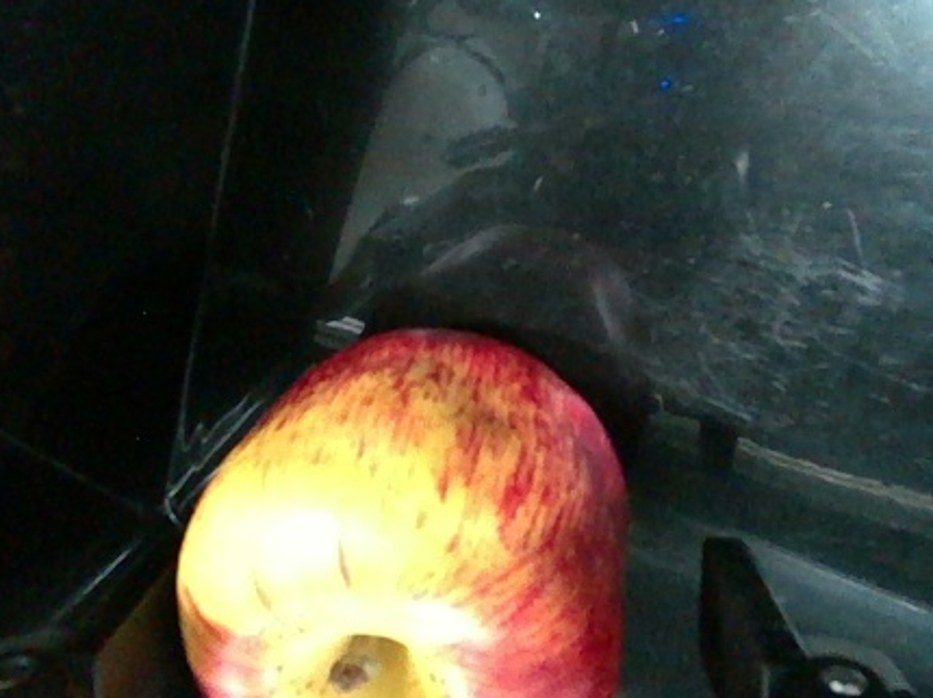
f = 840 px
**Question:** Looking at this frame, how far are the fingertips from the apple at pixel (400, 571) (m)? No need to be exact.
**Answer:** about 0.06 metres

